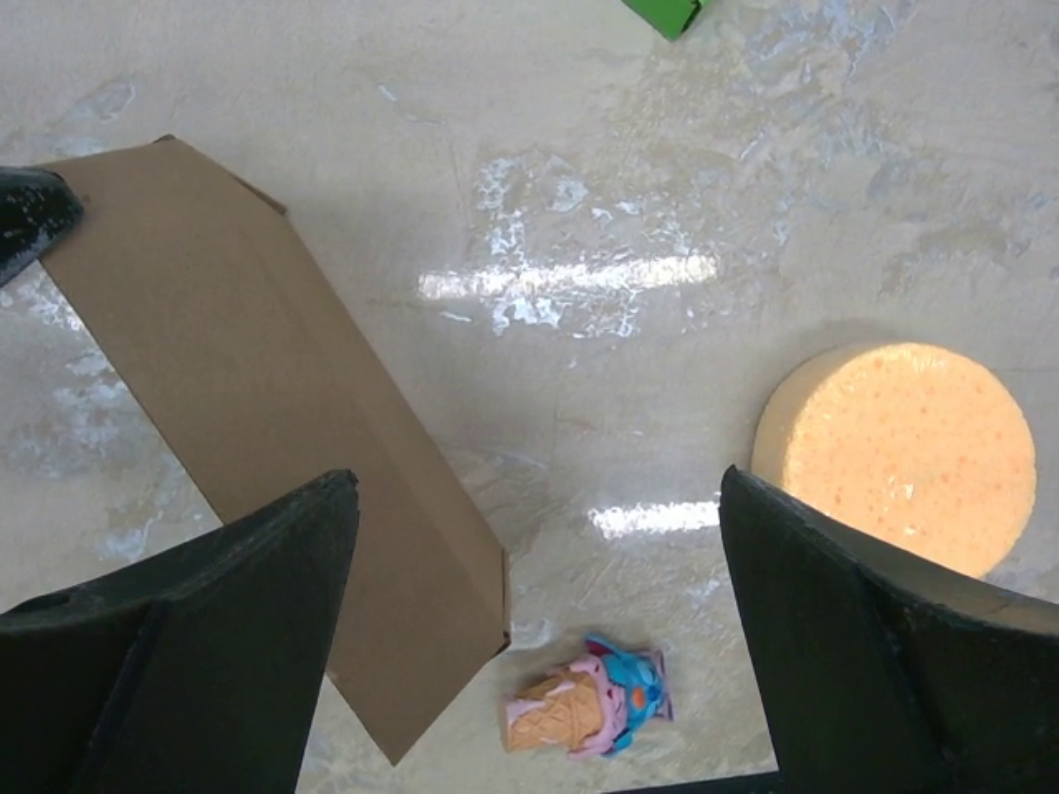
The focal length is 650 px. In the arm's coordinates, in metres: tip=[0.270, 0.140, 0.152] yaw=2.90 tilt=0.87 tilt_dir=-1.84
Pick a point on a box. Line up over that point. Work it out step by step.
Box: pixel (186, 272)
Going straight down, the gripper lands at: (529, 446)
Gap right in the picture ≈ -0.093 m
Gap up in the picture ≈ 0.053 m
Picture right, in the arm's axes = (cos(yaw), sin(yaw)) = (cos(2.90), sin(2.90)) = (-0.971, 0.239)
Picture up, in the arm's axes = (-sin(yaw), cos(yaw)) = (-0.239, -0.971)
Move = gap right × picture right + gap up × picture up = -0.093 × (-0.971, 0.239) + 0.053 × (-0.239, -0.971) = (0.078, -0.074) m
New position = tip + move = (0.270, 0.140) + (0.078, -0.074) = (0.348, 0.066) m
Distance to move = √(0.078² + (-0.074)²) = 0.108 m
Lined up before moving (within 0.02 m)? 0.108 ≥ 0.02, so no
